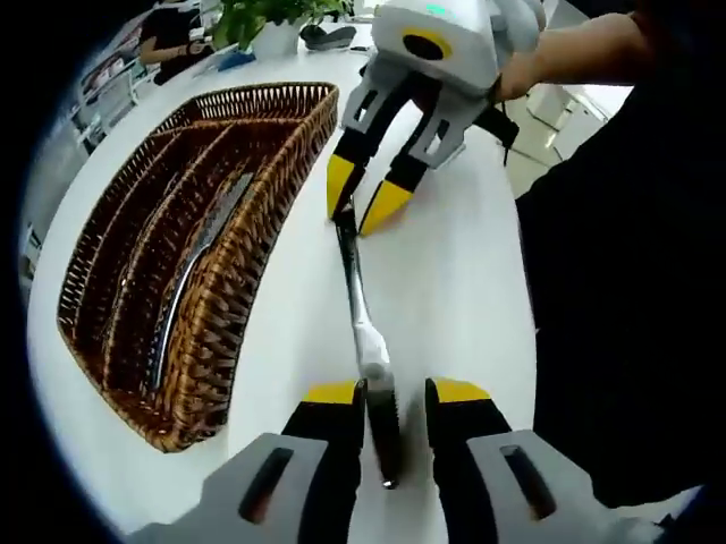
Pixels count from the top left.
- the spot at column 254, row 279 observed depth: 5.7 inches
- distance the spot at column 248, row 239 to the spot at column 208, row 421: 4.6 inches
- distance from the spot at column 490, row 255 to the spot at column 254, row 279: 7.3 inches
